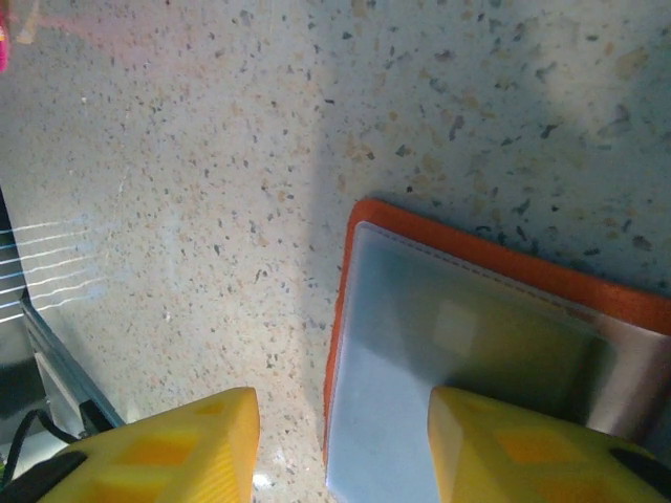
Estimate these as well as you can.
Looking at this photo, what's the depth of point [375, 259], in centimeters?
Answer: The camera is 10 cm from point [375, 259].
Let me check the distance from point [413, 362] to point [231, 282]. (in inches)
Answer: Best guess: 3 in.
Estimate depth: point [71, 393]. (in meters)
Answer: Roughly 0.40 m from the viewpoint.
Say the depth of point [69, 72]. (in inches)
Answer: 8 in or so.
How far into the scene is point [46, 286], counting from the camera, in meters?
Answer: I'd estimate 0.39 m.
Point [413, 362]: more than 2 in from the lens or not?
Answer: Yep
